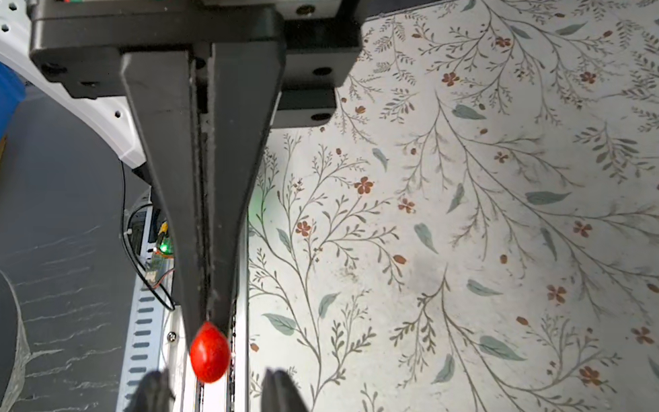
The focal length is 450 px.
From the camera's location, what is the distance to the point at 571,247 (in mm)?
454

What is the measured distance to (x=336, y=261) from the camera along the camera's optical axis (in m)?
0.47

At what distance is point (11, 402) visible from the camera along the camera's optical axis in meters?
0.44

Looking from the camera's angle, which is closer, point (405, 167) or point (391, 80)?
point (405, 167)

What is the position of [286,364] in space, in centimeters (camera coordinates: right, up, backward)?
(-4.3, -13.1, -43.2)

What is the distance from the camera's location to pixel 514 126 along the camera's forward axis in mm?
517

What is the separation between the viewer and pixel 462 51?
57.5 centimetres

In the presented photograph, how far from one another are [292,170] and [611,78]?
332 mm

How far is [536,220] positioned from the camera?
0.47m

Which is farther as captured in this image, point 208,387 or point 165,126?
point 208,387

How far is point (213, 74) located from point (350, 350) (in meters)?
0.35

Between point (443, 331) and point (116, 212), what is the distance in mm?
379

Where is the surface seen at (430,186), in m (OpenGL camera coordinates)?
(0.095, 0.022, -0.496)

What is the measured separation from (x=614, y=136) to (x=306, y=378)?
0.36m

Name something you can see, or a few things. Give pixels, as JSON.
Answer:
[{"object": "sleeve", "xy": [208, 351]}]

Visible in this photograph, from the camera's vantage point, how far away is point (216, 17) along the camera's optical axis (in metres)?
0.11

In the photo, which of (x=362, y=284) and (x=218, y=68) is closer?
(x=218, y=68)

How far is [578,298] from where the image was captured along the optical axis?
434 mm
